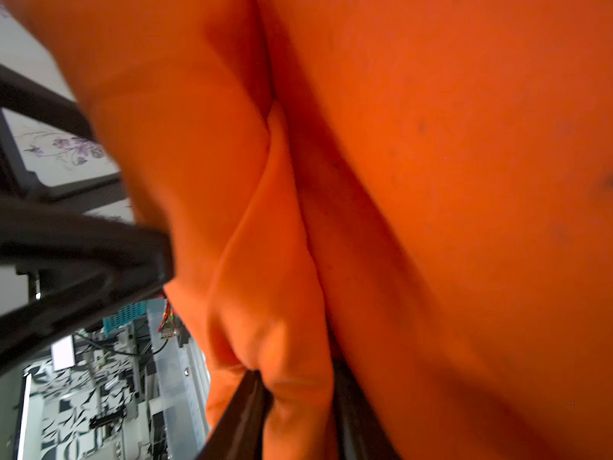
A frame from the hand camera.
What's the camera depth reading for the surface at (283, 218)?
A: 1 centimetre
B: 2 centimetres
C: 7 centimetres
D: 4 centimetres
C

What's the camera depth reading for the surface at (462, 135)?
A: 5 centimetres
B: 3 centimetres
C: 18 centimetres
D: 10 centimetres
A

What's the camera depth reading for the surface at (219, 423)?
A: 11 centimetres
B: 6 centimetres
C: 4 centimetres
B

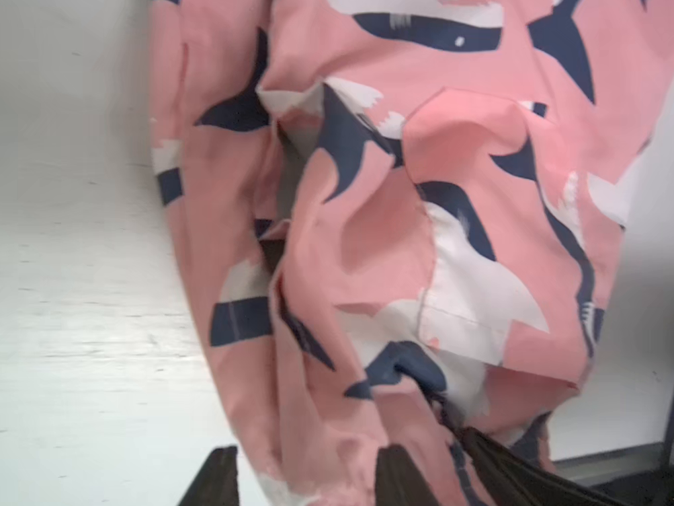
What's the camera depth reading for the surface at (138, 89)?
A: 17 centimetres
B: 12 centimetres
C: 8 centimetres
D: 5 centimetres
A

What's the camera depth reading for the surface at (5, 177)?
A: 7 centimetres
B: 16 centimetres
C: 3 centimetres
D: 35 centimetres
B

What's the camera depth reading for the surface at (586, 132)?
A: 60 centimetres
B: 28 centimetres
B

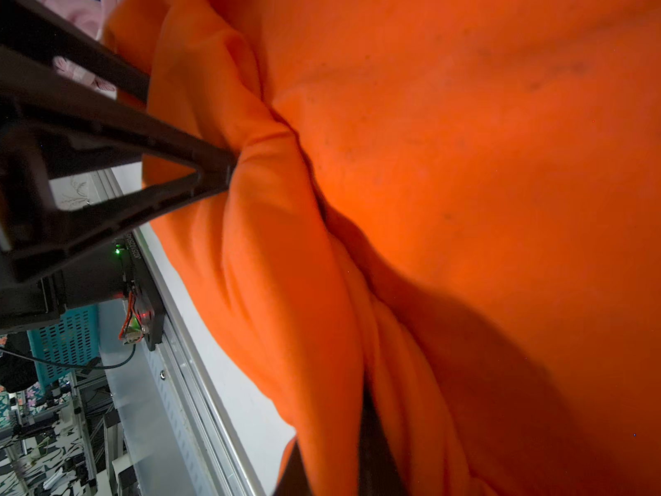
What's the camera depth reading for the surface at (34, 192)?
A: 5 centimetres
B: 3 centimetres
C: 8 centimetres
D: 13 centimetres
C

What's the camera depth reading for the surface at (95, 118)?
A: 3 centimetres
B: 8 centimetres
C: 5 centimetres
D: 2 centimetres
B

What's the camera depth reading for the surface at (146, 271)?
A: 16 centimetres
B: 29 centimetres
B

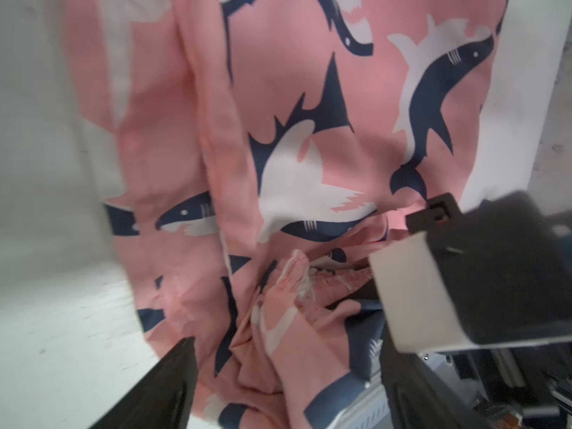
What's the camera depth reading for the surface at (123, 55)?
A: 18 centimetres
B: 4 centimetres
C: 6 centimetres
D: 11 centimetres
D

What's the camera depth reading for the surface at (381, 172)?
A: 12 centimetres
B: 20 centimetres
B

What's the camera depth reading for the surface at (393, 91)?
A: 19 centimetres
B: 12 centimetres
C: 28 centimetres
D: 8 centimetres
A

